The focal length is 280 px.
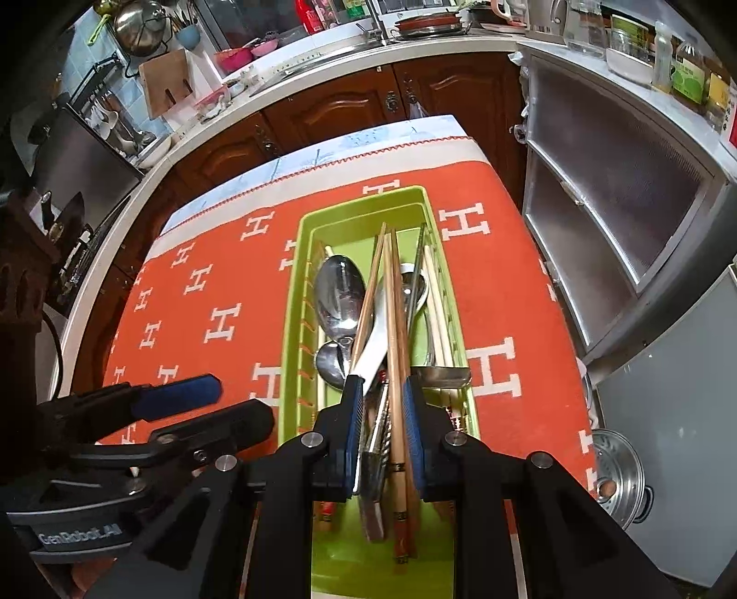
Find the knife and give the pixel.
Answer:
[370, 349]

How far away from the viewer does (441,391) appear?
0.600 ft

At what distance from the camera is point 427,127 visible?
15.03 inches

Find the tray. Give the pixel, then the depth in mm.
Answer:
(363,203), 243 mm

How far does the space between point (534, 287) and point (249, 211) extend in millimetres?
391

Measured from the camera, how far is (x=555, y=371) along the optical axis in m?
0.171

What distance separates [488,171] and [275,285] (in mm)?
275

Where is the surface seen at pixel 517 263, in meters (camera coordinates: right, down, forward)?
(0.117, -0.045, 0.220)

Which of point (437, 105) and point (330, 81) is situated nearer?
point (330, 81)

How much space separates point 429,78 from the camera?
21.33 inches

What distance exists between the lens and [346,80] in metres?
0.539

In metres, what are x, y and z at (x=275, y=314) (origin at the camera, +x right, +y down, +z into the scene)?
(-0.100, -0.001, 0.262)

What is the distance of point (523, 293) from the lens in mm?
206

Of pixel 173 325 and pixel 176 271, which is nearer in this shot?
pixel 173 325

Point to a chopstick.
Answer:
(393, 330)

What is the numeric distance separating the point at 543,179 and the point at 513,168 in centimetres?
14.3

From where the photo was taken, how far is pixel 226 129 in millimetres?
590

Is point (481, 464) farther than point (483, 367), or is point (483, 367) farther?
point (483, 367)

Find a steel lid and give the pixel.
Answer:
(617, 474)

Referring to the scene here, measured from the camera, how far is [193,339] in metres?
0.282

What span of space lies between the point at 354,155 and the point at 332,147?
0.077 meters
